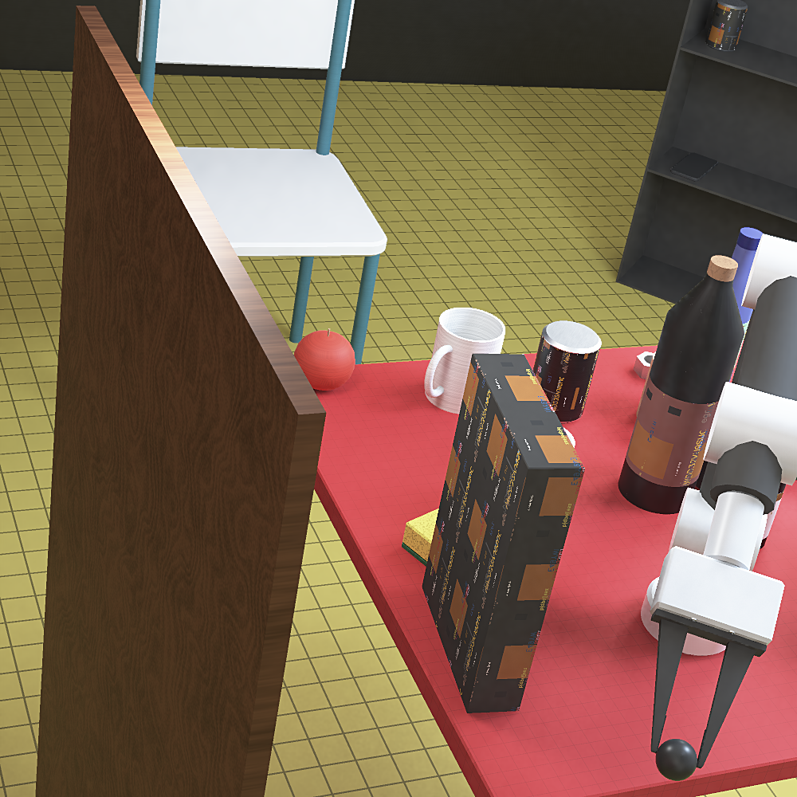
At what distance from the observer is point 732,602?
4.462 ft

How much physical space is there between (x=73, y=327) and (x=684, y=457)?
2.311 feet

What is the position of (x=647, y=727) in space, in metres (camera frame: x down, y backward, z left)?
(0.319, -1.532, -0.242)

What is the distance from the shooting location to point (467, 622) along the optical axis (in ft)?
4.949

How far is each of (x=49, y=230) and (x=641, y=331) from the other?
1.450 m

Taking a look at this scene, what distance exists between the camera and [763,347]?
1.485 m

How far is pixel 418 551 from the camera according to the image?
1688 mm

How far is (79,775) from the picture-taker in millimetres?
1918

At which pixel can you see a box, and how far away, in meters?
[500, 530], 1.421 meters

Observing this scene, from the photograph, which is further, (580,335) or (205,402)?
(580,335)

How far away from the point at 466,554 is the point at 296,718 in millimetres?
1122

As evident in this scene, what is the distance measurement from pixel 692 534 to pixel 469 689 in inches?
10.88

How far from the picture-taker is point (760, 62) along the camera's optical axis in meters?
3.698

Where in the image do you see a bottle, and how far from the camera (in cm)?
(683, 392), 175.3 cm

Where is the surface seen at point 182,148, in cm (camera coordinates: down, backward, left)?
(-50.7, -320.3, 43.9)

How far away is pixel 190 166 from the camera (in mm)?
3137

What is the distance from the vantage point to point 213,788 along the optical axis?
1.330 meters

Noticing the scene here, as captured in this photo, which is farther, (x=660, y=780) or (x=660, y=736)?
(x=660, y=780)

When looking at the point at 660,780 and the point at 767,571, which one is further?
the point at 767,571
